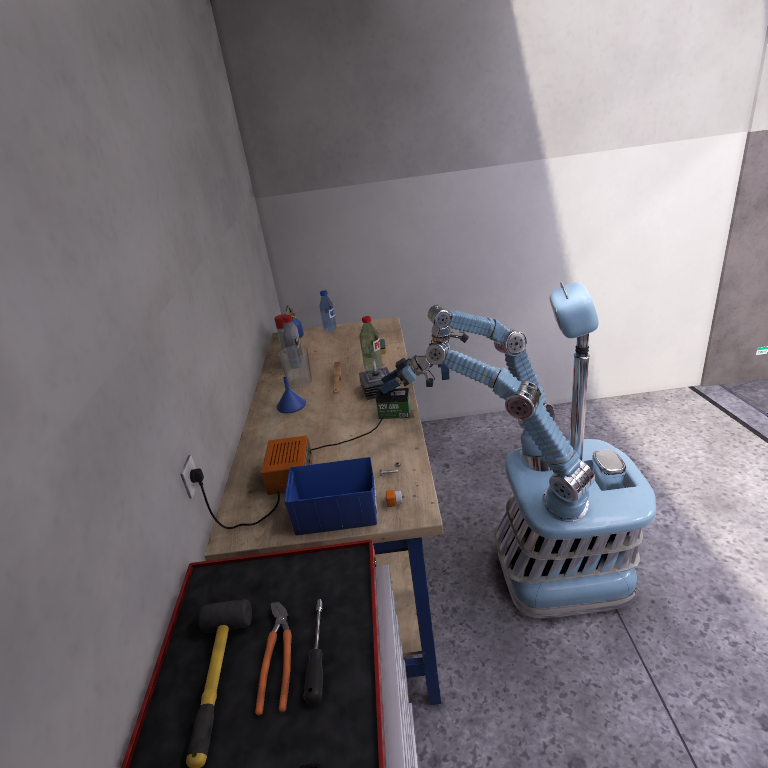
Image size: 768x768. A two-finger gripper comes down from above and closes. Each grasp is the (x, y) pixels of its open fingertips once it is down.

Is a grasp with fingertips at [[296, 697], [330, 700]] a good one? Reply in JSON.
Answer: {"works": true}

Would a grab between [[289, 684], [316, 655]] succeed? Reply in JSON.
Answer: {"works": false, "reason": "finger_hits_object"}

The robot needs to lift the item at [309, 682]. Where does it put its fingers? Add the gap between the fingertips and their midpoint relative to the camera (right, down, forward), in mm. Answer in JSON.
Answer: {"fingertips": [[302, 680], [328, 677]], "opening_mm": 51, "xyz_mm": [-132, 569, 1051]}

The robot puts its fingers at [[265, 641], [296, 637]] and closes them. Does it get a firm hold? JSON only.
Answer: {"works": true}

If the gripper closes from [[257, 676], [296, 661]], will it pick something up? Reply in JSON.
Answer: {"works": true}

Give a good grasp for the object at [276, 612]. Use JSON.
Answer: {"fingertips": [[261, 656], [296, 652]]}

